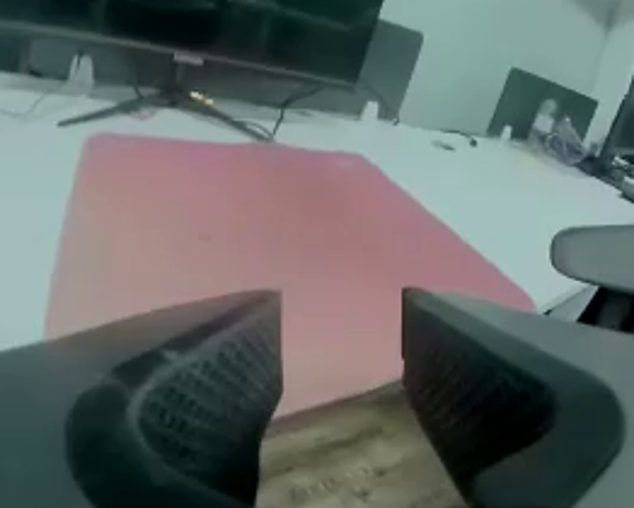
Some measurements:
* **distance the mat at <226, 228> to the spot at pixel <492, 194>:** 53 centimetres
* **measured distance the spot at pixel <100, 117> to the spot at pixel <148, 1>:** 18 centimetres
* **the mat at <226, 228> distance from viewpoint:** 37 centimetres
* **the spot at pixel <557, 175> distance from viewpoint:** 96 centimetres
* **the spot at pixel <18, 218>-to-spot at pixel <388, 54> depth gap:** 46 centimetres
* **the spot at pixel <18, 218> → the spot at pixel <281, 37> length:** 45 centimetres
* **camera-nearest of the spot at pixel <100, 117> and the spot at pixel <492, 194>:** The spot at pixel <100, 117>
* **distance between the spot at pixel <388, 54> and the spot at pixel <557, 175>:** 65 centimetres
